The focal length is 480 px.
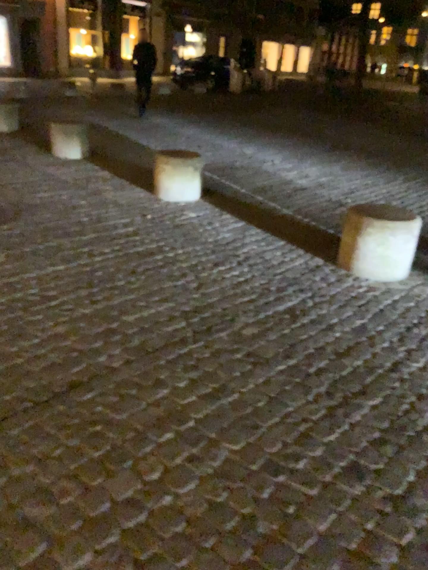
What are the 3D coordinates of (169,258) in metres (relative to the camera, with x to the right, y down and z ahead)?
(-0.31, -0.15, 3.45)

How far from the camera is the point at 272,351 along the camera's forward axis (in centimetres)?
240

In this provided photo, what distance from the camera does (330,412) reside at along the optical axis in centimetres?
201

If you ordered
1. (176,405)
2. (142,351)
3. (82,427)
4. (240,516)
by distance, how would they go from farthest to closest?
(142,351), (176,405), (82,427), (240,516)

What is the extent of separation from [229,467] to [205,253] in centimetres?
209

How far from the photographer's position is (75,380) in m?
2.07

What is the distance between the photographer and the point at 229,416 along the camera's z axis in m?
1.94

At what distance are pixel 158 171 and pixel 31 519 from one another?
12.5 ft

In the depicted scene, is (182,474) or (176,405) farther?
(176,405)

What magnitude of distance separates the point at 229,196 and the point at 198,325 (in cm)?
258

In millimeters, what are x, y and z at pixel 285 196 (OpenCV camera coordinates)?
(752, -864, 4992)

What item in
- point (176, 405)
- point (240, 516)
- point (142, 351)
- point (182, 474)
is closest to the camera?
point (240, 516)

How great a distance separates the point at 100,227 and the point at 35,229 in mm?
499

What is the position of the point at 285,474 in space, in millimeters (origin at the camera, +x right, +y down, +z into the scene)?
(253, 686, 1681)

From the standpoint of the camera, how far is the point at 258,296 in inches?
117

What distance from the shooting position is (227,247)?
3773mm

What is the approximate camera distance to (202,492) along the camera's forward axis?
1590 millimetres

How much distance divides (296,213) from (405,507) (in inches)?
132

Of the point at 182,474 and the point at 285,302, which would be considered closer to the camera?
the point at 182,474

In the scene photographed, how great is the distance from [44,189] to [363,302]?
3.41 metres

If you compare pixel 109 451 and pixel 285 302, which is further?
pixel 285 302

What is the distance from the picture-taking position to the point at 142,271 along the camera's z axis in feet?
10.5

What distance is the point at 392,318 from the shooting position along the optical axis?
9.44 feet
